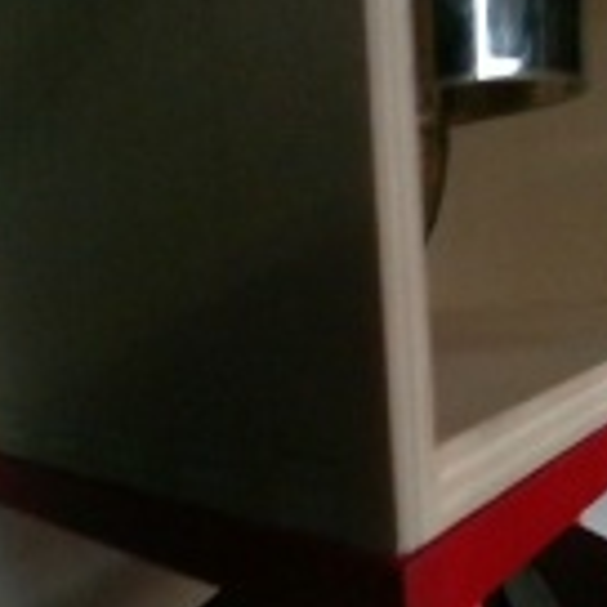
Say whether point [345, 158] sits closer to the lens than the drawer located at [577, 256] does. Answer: yes
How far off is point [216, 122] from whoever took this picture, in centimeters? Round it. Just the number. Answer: 7
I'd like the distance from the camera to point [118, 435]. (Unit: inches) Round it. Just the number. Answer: 4
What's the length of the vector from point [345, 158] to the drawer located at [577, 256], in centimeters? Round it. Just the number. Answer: 9
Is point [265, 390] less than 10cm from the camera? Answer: yes
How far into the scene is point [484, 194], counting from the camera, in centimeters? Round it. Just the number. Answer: 15
